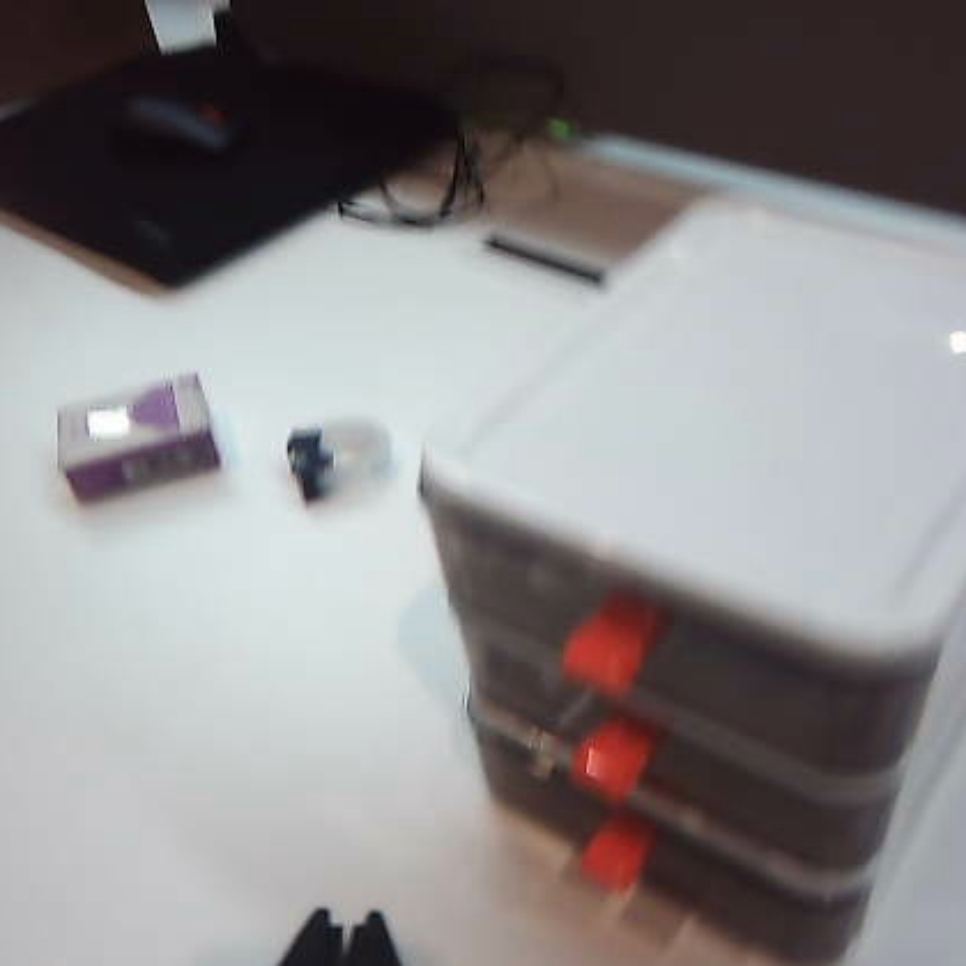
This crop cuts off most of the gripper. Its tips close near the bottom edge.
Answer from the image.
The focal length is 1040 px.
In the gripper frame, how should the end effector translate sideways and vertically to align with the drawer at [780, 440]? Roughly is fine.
Right by 0.09 m, then down by 0.03 m
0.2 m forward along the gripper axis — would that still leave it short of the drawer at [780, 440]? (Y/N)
N
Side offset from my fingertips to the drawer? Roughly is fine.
Right by 0.09 m
